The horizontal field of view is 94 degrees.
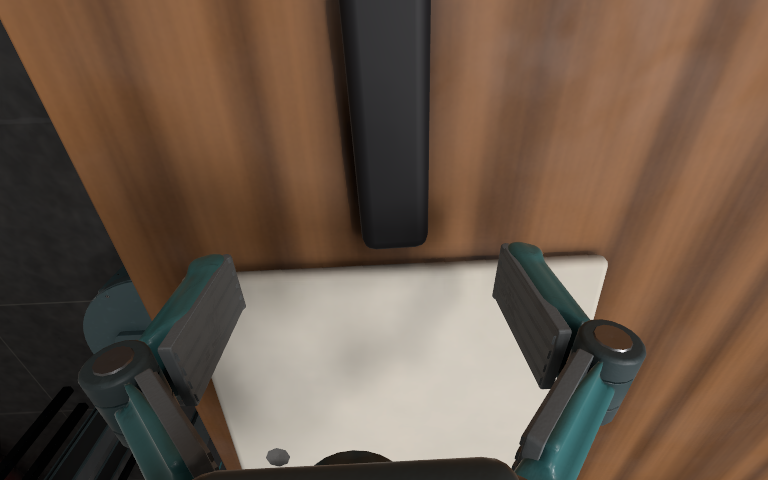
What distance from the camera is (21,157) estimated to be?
889 millimetres

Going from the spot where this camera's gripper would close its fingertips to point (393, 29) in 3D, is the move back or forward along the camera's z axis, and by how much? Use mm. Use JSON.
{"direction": "back", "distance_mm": 20}

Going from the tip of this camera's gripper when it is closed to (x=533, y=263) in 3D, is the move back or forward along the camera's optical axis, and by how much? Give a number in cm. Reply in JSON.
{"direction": "back", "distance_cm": 1.8}

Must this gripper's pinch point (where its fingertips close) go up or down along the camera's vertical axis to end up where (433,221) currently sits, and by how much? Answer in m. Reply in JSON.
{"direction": "up", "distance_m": 0.022}

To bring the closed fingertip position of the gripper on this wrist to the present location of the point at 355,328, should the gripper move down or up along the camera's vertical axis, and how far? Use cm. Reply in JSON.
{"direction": "down", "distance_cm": 3.3}

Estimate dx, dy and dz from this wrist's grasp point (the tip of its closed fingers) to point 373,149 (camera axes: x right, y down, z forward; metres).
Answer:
(0.002, -0.047, 0.000)

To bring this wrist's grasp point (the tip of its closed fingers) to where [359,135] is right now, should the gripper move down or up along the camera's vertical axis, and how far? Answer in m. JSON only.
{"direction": "up", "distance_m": 0.052}

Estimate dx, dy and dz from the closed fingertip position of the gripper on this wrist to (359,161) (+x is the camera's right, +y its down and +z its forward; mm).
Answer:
(-4, -43, 4)

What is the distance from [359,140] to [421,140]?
0.023m

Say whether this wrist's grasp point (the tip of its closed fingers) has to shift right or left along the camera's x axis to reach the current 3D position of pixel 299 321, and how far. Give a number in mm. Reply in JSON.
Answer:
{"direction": "left", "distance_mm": 37}

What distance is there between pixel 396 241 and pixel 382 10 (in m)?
0.086

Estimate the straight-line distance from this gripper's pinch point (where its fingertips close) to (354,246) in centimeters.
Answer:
4.1

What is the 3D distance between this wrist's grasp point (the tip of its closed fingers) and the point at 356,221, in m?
0.039

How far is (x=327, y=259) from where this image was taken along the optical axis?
0.584 feet

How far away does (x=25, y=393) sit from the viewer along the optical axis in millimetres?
1351

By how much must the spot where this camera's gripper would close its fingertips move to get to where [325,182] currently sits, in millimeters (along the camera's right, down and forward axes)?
(-20, -38, 21)

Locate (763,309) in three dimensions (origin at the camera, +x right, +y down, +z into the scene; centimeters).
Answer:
(22.0, 4.0, 20.8)

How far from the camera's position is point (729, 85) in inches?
5.58

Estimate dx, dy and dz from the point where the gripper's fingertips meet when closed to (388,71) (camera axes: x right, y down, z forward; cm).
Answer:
(0.7, -7.0, -1.4)

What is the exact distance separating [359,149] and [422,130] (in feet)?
0.081
